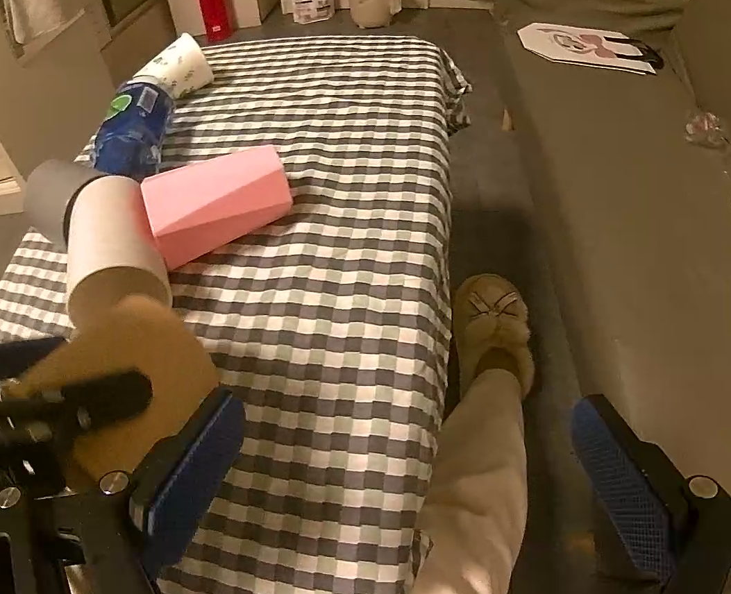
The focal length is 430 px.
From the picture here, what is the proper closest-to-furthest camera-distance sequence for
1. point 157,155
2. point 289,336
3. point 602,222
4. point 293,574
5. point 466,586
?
point 293,574 → point 289,336 → point 466,586 → point 157,155 → point 602,222

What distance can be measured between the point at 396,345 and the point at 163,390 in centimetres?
12.8

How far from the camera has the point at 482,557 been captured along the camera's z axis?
1.012 ft

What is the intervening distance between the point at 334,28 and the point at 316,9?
0.16 meters

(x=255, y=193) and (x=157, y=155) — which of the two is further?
(x=157, y=155)

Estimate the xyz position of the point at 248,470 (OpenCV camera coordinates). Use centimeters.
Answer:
(-6.4, 9.3, 21.1)

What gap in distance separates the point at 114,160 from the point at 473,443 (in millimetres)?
462

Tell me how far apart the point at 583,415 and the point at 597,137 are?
724mm

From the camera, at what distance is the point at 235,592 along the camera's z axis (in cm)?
17.4

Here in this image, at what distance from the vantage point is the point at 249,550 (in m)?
0.19

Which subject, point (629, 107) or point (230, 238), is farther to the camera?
point (629, 107)

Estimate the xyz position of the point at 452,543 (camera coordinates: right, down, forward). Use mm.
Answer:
(68, 209, 313)

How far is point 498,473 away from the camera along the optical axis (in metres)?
0.41

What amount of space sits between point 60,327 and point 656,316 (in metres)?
0.64

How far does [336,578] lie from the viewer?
17.7 cm

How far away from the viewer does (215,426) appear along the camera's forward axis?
0.10 m

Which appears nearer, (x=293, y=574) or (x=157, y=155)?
(x=293, y=574)

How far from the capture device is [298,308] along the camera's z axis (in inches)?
10.23

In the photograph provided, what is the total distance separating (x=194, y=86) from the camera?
0.41m

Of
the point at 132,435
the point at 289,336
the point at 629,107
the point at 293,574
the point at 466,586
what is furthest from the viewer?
the point at 629,107

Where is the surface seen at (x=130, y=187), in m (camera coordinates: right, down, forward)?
(-0.167, -0.074, 0.263)

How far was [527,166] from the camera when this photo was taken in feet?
2.48

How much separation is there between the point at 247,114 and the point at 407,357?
29.5 cm
